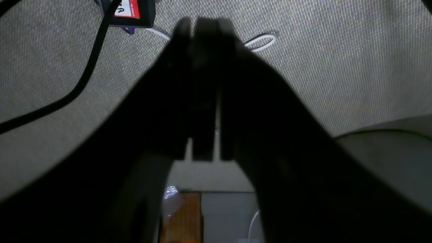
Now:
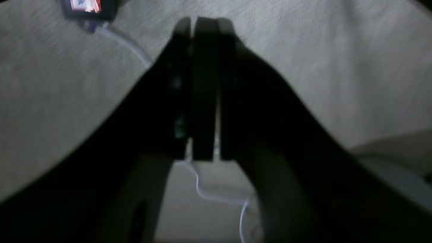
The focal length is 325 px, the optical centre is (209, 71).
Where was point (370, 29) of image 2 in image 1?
[408, 22]
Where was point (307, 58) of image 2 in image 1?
[339, 48]
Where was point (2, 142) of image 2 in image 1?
[52, 113]
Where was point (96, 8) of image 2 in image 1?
[135, 16]
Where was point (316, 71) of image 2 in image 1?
[347, 60]
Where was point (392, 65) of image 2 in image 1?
[427, 55]
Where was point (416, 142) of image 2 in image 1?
out of view
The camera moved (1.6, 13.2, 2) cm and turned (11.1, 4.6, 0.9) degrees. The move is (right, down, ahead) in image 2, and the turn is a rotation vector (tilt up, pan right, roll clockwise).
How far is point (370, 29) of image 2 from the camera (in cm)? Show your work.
Same point in image 1: (408, 22)
Lens distortion: small
With the camera's turn undone = (408, 22) rotated by (-11.1, -4.6, -0.9) degrees = (372, 83)
Parallax in y = 83 − 29 = 54 px
Pixels from centre = 83 − 71 = 12 px
Depth = (focal length × move down − pixels from centre × move ahead) / parallax = (325 × 13.2 − 12 × 2) / 54 = (4290 − 24) / 54 = 4266 / 54 = 79.0 cm
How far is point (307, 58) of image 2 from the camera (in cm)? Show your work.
Same point in image 1: (339, 48)
Lens distortion: small
With the camera's turn undone = (339, 48) rotated by (-11.1, -4.6, -0.9) degrees = (310, 109)
Parallax in y = 109 − 58 = 51 px
Pixels from centre = 109 − 71 = 38 px
Depth = (focal length × move down − pixels from centre × move ahead) / parallax = (325 × 13.2 − 38 × 2) / 51 = (4290 − 76) / 51 = 4214 / 51 = 82.6 cm
